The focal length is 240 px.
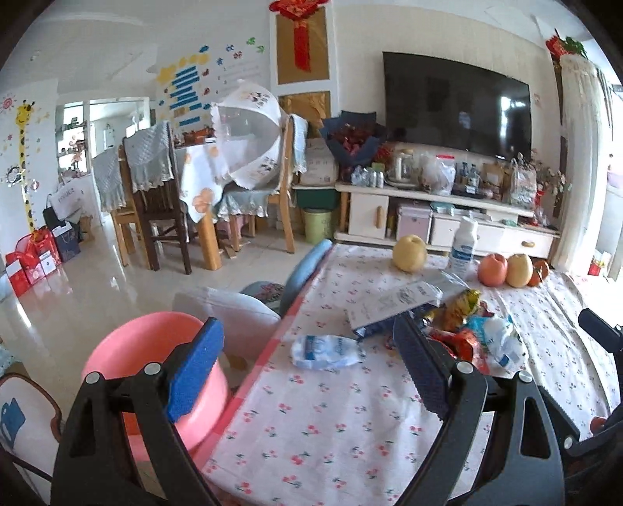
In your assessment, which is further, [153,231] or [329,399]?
[153,231]

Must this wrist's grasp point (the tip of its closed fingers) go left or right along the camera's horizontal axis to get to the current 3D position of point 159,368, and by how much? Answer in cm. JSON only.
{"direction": "left", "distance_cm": 5.3}

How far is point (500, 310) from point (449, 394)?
0.44m

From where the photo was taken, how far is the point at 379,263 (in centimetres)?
53.6

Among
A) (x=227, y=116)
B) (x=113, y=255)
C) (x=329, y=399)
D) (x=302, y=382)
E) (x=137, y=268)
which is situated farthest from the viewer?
(x=113, y=255)

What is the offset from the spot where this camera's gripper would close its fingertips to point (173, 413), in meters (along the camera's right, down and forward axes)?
(-0.042, 0.016, -0.076)

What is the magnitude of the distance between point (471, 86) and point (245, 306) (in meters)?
1.92

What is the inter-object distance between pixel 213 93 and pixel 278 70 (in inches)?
26.81

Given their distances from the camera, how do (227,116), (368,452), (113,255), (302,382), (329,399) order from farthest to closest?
(113,255), (227,116), (302,382), (329,399), (368,452)

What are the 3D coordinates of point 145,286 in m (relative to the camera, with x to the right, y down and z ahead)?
(-1.061, 0.209, 1.295)

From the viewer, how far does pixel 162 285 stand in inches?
51.17

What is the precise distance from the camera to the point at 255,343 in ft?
1.28

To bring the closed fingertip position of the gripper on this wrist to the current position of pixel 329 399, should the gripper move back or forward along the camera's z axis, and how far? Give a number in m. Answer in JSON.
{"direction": "forward", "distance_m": 0.110}

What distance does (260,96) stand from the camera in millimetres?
1136

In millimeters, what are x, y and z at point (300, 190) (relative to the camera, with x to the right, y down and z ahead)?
(-50, -447, 1635)

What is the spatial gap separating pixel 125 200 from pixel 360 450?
168.1cm

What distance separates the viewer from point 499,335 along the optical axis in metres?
0.24

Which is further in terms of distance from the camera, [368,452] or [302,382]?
[302,382]

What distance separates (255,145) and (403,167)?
944mm

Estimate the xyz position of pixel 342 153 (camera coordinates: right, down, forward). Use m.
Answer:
(0.219, -0.649, 1.426)

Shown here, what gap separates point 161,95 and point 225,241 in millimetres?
1937

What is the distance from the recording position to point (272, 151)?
125.7 cm

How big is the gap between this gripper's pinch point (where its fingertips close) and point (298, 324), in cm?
24.6

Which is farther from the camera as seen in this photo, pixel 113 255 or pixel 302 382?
pixel 113 255

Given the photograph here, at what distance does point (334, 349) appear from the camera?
11.38 inches

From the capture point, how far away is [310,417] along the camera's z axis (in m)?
0.22

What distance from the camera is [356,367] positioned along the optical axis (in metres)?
0.28
